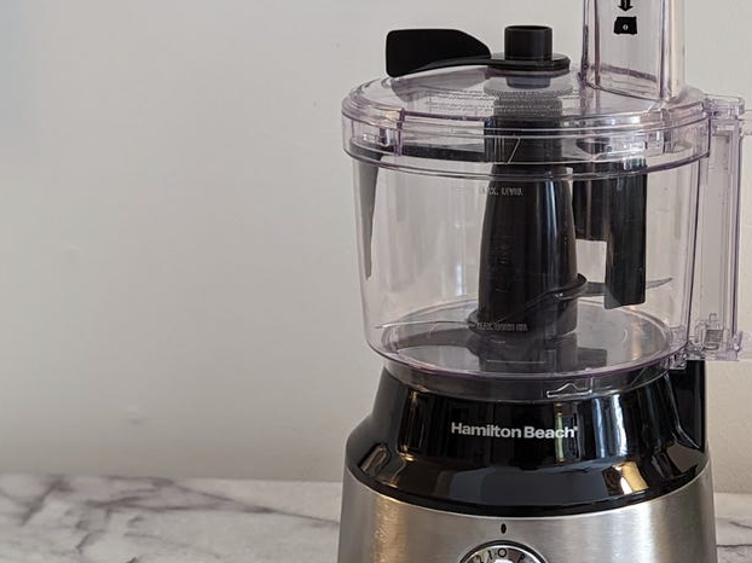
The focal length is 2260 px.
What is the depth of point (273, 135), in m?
1.371
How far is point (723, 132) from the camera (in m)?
1.153
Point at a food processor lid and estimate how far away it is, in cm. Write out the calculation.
Location: (512, 110)
Opposite edges: (348, 96), (706, 127)
Size in the image = √((706 − 348)² + (127 − 96)²) = 359 px
Actual size ≈ 17.8 cm
Distance from the camera = focal length × actual size ÷ size in the image = 2260 × 17.8 ÷ 359 = 112.1 cm
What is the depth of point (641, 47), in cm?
114.5
